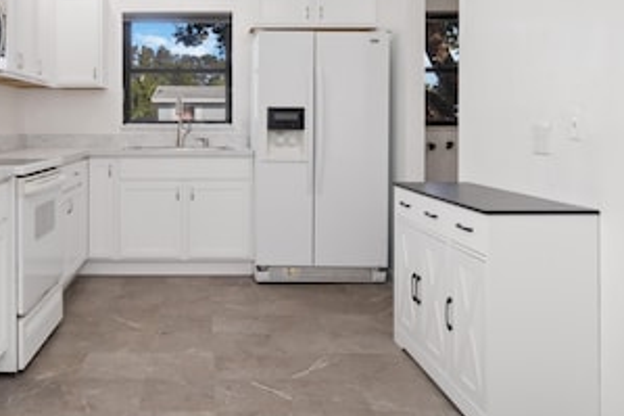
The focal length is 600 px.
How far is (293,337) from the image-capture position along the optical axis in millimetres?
3407

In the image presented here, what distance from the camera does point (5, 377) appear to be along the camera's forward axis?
8.64 feet

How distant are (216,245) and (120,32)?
1.97m

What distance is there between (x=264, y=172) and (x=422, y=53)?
4.59ft

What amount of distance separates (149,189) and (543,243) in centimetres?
289

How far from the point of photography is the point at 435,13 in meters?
5.54

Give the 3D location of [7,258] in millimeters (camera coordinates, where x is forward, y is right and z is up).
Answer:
(2519, -1354, -228)

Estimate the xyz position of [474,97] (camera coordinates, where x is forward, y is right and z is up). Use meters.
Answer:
(3.32, 0.81, 0.59)

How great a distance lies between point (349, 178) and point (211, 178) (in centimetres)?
101

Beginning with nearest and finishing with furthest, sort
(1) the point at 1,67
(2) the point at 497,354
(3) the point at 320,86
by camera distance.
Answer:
1. (2) the point at 497,354
2. (1) the point at 1,67
3. (3) the point at 320,86

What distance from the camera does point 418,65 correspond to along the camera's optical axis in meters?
4.40

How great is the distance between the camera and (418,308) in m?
3.05

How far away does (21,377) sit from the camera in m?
2.65

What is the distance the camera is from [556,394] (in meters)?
2.46

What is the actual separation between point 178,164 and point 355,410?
246 cm

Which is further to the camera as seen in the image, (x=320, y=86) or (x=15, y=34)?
(x=320, y=86)

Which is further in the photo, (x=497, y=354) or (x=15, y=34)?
(x=15, y=34)

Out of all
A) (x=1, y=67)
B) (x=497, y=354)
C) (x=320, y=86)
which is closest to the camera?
(x=497, y=354)

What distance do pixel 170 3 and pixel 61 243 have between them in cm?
241

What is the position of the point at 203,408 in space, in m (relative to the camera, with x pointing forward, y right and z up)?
(2.50, -0.45, -0.80)

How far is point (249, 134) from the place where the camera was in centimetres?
507

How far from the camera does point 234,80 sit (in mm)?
5028

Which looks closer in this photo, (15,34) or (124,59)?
(15,34)
